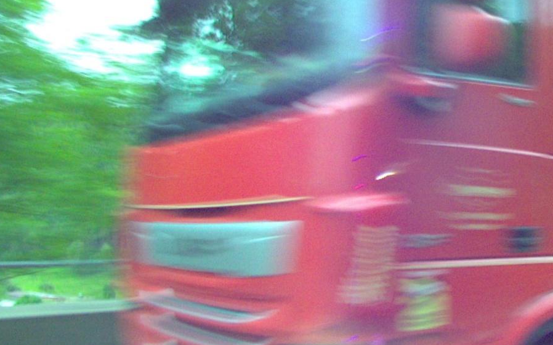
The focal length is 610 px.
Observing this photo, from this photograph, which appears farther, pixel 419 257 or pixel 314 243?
pixel 314 243

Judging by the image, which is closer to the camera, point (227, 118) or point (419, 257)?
point (419, 257)

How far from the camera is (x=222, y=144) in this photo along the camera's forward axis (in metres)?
3.99

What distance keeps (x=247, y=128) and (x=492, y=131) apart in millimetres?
1449

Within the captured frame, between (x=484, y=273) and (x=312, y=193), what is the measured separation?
3.07 feet

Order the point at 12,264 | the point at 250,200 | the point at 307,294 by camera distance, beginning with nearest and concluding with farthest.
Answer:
the point at 307,294
the point at 250,200
the point at 12,264

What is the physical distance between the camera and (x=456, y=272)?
2524 millimetres

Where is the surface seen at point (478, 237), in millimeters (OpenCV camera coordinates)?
(905, 275, 2643)

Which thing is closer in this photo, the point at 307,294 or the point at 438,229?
the point at 438,229

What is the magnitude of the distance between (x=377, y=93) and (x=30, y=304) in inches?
163

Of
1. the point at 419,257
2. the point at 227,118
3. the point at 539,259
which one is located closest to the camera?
the point at 419,257

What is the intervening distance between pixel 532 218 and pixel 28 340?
13.8ft

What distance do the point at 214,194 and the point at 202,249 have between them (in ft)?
1.34

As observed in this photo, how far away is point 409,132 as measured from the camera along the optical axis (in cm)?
260

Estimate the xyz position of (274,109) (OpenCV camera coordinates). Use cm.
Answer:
(0, -33, 350)

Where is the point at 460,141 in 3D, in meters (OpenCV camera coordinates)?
(0.81, -0.13, 2.63)

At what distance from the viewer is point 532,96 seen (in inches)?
115

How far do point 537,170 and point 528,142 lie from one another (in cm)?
15

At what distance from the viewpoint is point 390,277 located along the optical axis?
8.46 ft

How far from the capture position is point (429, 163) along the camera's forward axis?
8.50 ft

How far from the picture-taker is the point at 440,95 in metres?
2.59

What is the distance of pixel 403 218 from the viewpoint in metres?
2.57

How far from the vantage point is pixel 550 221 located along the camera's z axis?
2925 millimetres
